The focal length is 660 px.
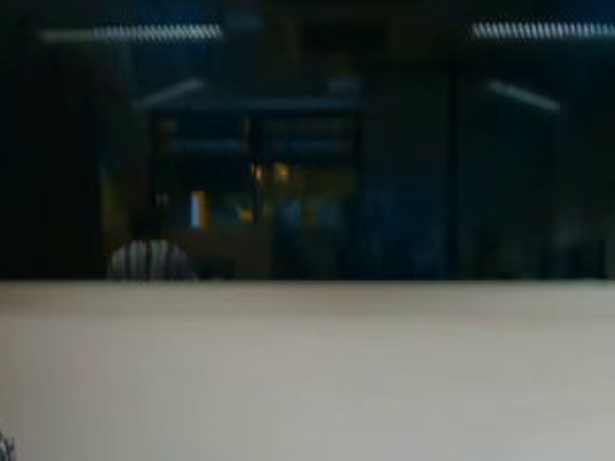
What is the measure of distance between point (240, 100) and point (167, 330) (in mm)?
264

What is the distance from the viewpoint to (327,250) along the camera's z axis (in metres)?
0.722

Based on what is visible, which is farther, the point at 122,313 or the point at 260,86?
the point at 260,86

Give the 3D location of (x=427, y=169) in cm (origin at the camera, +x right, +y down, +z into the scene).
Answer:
(13.1, -6.6, 72.0)

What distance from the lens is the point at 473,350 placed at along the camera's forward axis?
2.131ft

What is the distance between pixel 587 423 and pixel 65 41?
0.698 meters

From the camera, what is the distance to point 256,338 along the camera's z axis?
66.5 cm

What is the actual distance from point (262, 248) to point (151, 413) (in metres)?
0.206

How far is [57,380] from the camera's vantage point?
2.218 ft

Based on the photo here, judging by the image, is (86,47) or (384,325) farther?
(86,47)

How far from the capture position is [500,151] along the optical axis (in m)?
0.714

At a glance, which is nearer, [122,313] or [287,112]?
[122,313]

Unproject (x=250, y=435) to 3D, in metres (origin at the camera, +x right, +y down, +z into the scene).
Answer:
(-0.057, 0.206, 0.660)

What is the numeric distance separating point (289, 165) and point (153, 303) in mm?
208

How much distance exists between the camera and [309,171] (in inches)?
28.79

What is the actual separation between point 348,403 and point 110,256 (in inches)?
12.13

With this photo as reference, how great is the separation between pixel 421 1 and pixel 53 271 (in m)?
0.505

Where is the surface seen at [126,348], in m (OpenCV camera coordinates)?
(-0.183, 0.120, 0.673)

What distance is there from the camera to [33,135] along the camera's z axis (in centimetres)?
76.4

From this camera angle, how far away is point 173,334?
0.671m

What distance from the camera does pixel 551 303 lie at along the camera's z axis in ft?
2.121
